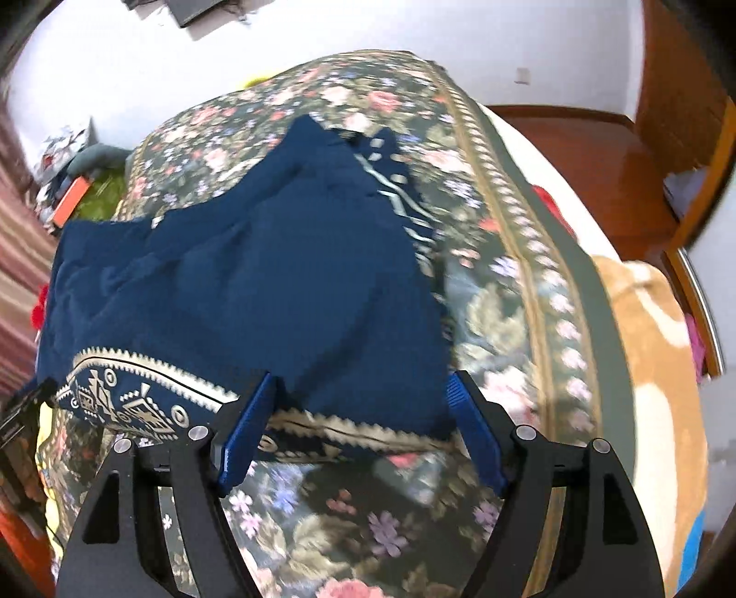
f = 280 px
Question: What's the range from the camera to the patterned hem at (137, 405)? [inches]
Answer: 4.8 inches

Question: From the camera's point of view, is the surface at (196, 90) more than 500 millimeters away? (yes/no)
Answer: yes

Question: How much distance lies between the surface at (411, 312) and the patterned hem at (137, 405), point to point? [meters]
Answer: 0.164 meters

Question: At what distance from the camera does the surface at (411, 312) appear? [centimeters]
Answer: 13.1 centimeters

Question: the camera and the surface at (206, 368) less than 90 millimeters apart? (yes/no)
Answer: no

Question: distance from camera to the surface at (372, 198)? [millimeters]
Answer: 157 millimeters

